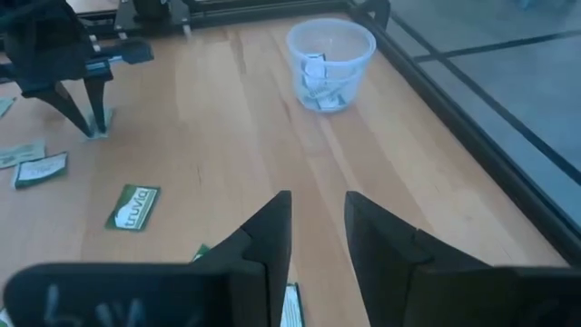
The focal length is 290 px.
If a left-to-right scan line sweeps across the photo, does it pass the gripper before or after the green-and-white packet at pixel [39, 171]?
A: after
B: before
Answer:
A
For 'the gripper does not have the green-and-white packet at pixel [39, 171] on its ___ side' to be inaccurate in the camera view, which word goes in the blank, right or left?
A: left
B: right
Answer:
A
